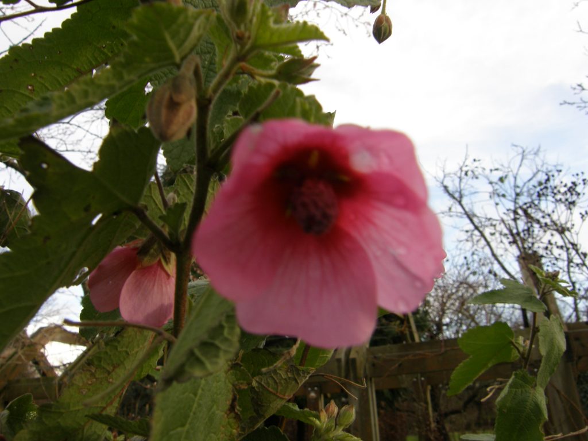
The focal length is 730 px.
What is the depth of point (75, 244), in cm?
19.9
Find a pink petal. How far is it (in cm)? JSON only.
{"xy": [314, 292], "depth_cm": 18.5}
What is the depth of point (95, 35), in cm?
26.7
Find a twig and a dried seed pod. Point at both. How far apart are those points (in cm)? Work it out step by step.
Twig: at (121, 324), depth: about 21.1 cm
Dried seed pod: at (173, 107), depth: about 18.5 cm
Gap in the image plane: about 6.2 cm
Depth gap = 21.1 - 18.5 = 2.6 cm
Total distance = sqrt(gap in the image plane^2 + depth gap^2) = sqrt(6.2^2 + 2.6^2) = 6.7 cm
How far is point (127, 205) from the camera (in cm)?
20.5
